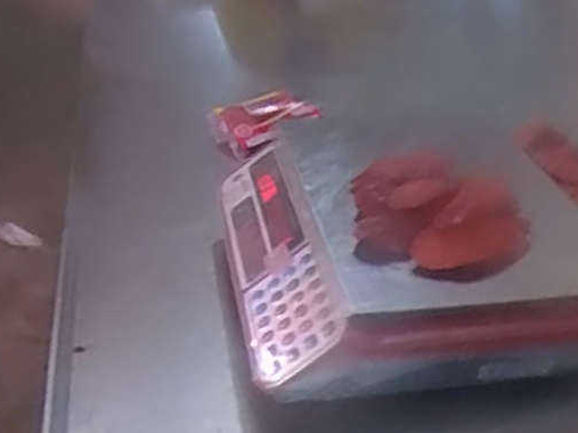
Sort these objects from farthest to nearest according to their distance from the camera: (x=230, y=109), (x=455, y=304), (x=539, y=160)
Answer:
1. (x=230, y=109)
2. (x=539, y=160)
3. (x=455, y=304)

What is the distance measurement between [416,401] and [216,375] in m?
0.184

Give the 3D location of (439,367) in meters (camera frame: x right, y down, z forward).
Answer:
(0.122, 0.122, 0.631)

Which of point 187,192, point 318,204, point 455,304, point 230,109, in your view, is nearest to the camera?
point 455,304

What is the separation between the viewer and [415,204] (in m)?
0.681

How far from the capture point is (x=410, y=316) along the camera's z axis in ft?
1.988

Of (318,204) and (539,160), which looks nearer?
(318,204)

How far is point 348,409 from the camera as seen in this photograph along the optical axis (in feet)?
2.037

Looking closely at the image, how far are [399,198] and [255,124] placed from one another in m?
0.473

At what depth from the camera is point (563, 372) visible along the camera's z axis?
2.171ft

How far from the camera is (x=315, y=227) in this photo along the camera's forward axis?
2.305 ft

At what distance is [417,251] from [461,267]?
0.126 feet

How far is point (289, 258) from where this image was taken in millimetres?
715

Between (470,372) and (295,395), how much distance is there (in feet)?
0.478

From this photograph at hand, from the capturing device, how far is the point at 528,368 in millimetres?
651

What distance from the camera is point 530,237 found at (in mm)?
683

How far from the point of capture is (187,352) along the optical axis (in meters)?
0.735

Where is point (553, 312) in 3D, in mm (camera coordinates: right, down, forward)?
(217, 79, 636)

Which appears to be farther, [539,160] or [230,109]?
[230,109]

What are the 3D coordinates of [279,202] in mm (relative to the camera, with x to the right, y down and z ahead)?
(-9, -14, 799)

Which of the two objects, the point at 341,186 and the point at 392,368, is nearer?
the point at 392,368

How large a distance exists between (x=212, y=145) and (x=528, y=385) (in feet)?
2.097

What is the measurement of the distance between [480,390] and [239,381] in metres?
0.206
